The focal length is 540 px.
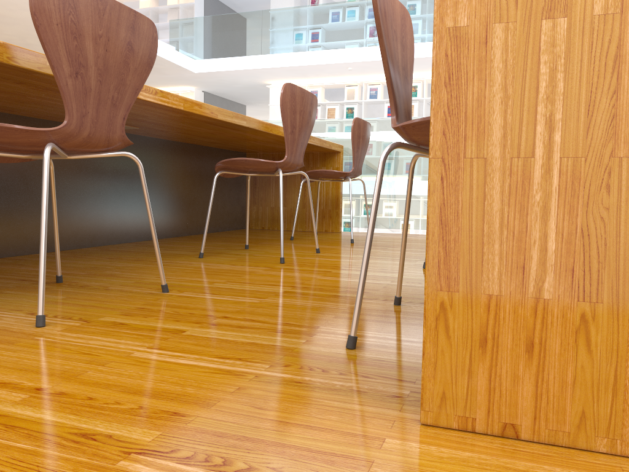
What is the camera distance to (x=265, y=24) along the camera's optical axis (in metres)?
9.13

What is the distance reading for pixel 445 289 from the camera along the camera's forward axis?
620 millimetres

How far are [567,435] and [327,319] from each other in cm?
63

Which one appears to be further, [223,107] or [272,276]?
[223,107]

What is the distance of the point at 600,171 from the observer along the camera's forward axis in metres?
0.56

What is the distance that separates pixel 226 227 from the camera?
3.76 metres

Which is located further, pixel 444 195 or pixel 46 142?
pixel 46 142

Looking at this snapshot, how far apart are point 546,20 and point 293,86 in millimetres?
1621

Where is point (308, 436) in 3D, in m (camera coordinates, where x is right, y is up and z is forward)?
(-0.01, -0.22, 0.61)

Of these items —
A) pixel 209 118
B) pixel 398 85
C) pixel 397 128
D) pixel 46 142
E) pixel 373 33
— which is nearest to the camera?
pixel 397 128

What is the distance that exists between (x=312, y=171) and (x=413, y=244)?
695mm

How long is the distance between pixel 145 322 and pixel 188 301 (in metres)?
0.22

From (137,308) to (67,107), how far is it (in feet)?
1.51

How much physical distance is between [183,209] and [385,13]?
7.91ft

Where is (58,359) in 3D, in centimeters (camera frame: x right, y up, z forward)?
(-41, -20, 86)

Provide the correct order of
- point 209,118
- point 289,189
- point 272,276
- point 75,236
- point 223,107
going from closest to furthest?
point 272,276 < point 209,118 < point 75,236 < point 289,189 < point 223,107

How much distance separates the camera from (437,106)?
61 cm

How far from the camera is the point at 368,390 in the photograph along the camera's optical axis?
29.6 inches

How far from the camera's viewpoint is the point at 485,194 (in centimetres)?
60

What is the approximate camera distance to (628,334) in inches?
22.0

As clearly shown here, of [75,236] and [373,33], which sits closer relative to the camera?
[75,236]

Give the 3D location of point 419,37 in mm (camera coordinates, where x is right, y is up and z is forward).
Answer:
(1593, 3014, 8287)

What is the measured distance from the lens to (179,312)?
1.21m
